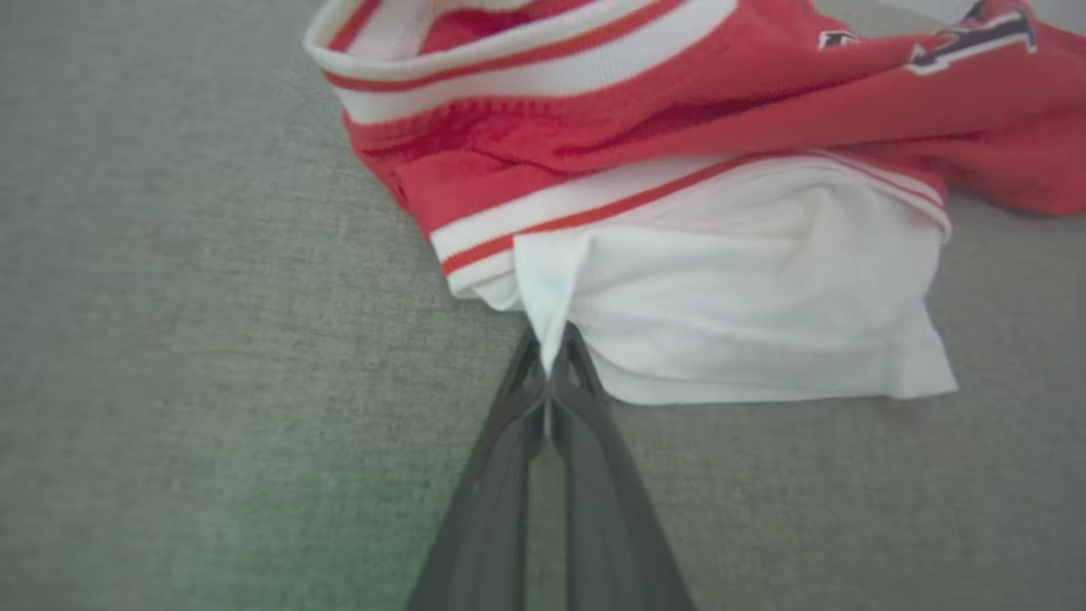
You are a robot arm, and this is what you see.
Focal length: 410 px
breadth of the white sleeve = 2.4 inches
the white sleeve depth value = 4.2 inches
